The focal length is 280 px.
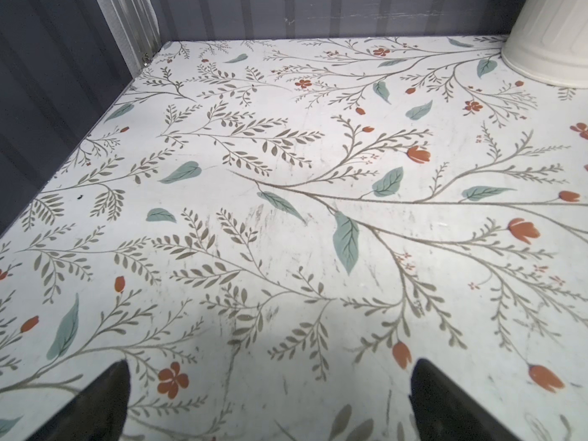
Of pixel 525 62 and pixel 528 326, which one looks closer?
pixel 528 326

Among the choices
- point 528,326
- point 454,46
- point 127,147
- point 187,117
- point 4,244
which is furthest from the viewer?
point 454,46

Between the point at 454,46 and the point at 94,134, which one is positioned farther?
the point at 454,46

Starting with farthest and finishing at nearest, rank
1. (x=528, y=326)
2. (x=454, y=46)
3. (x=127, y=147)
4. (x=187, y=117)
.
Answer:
(x=454, y=46) → (x=187, y=117) → (x=127, y=147) → (x=528, y=326)

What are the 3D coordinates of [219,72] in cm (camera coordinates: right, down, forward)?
(-8.1, -14.9, 29.7)

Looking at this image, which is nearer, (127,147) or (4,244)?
(4,244)

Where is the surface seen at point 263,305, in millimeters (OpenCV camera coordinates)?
(-17, 42, 152)

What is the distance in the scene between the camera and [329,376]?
0.435 ft

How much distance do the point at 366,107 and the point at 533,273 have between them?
159 millimetres

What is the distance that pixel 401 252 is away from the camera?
16.8cm

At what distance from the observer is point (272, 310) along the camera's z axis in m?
0.150

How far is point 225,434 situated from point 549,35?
33.5 cm

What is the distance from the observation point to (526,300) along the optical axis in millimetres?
151

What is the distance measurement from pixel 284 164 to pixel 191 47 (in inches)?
9.22

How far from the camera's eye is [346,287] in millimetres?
156

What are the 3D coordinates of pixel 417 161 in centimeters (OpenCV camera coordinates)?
(8.6, -3.9, 20.8)

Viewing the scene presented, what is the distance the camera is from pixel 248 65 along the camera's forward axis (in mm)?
303

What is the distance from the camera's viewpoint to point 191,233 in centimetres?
17.9

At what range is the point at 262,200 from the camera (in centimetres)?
19.3

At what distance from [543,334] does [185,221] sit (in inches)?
7.79

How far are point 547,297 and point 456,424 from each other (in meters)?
0.112

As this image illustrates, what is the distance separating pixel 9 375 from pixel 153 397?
0.080 meters

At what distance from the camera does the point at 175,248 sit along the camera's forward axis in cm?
17.3
